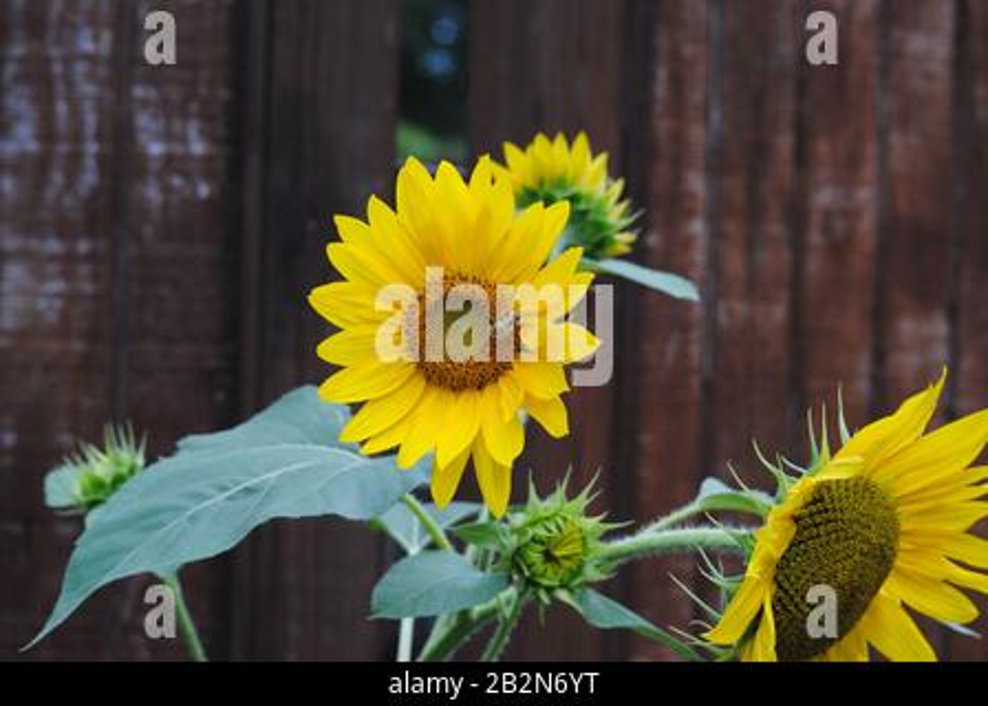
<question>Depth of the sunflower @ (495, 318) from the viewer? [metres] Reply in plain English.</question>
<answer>Relative to the camera, the sunflower @ (495, 318) sits at a depth of 0.617 m.</answer>
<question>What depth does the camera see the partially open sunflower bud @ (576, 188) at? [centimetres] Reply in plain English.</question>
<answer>In this image, the depth of the partially open sunflower bud @ (576, 188) is roughly 81.0 cm.</answer>
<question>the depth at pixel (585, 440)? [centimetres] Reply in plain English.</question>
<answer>Pixel (585, 440) lies at roughly 108.1 cm from the camera.</answer>
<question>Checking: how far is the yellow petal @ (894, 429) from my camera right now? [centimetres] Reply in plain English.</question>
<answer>The depth of the yellow petal @ (894, 429) is 61.0 cm.</answer>
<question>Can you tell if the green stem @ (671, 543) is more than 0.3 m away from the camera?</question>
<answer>yes</answer>
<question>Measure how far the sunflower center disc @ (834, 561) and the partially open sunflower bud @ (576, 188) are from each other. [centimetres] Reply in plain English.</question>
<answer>The actual distance between the sunflower center disc @ (834, 561) and the partially open sunflower bud @ (576, 188) is close to 25.8 cm.</answer>
